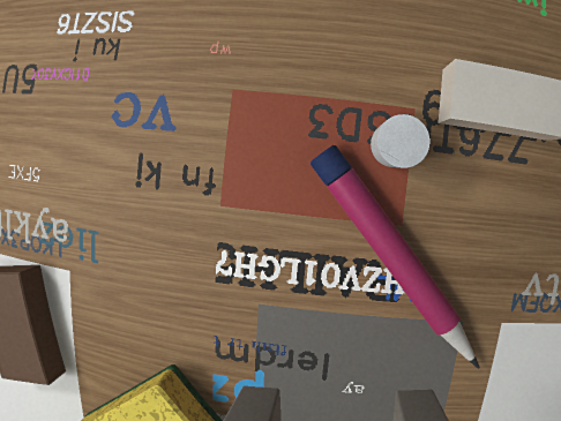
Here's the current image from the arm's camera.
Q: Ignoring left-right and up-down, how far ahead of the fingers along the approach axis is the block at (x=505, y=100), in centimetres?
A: 10.5
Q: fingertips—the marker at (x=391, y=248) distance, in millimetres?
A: 115
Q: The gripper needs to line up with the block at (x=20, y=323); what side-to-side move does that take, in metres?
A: left by 0.191
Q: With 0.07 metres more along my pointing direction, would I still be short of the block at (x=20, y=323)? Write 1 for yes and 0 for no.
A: 1
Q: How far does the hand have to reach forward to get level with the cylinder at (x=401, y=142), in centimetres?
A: 9.7
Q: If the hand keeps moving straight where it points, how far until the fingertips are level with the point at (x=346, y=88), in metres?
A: 0.128
